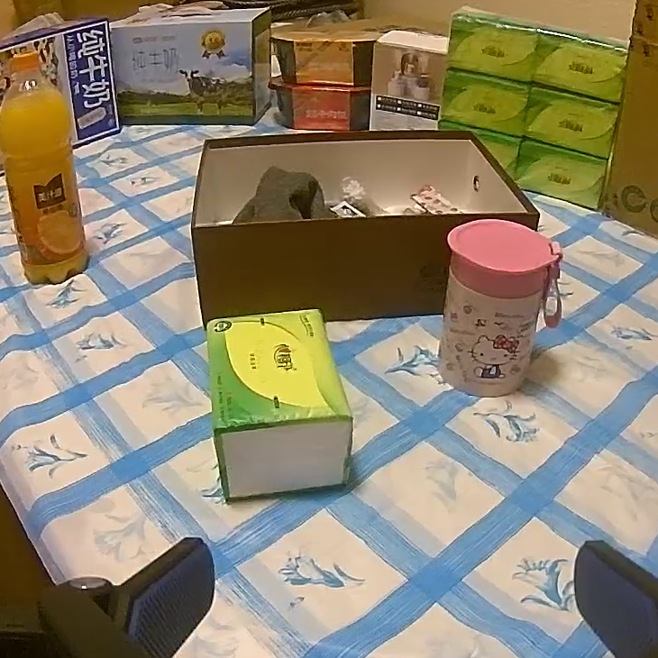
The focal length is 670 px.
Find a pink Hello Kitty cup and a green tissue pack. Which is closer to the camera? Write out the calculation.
Pink Hello Kitty cup: pixel (505, 263), depth ≈ 54.0 cm
Green tissue pack: pixel (279, 402), depth ≈ 47.3 cm
Depths: 47.3 < 54.0
Closer to the camera: green tissue pack
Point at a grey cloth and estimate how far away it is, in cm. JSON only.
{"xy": [285, 195], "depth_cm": 67.6}
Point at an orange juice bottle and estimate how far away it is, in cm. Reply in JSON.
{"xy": [34, 121], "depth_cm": 61.9}
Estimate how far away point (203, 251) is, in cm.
60.7
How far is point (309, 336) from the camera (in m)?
0.533
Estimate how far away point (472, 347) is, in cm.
59.1
